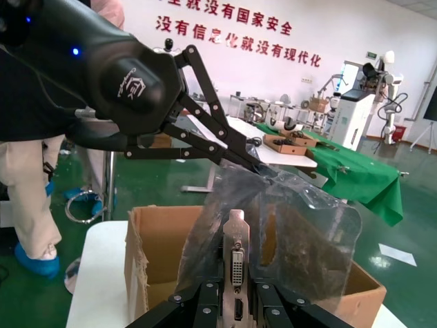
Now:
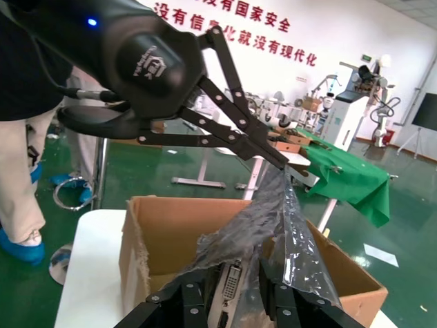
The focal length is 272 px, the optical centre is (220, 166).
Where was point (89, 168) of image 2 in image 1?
[99, 181]
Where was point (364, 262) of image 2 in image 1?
[379, 262]
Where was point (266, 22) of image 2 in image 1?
[268, 27]
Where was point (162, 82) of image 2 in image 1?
[144, 101]
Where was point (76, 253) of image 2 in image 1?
[84, 264]
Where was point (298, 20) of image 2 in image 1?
[300, 21]
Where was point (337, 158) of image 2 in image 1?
[345, 158]
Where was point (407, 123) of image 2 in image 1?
[419, 118]
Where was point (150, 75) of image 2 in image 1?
[132, 95]
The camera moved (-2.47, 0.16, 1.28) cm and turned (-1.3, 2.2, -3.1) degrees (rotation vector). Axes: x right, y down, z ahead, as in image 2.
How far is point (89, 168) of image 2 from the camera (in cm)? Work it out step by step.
In image 1: (99, 181)
Lens distortion: small
With the camera's turn undone = (99, 181) rotated by (1.3, -2.2, 3.1) degrees = (86, 168)
Disparity in x = 86 - 89 = -3 px, too small to triangulate
Depth by eye ≈ 188.7 cm
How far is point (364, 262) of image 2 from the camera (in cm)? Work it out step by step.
In image 1: (379, 262)
Lens distortion: small
With the camera's turn undone = (379, 262) rotated by (1.3, -2.2, 3.1) degrees = (359, 261)
Disparity in x = 359 - 364 = -5 px, too small to triangulate
Depth by eye ≈ 209.9 cm
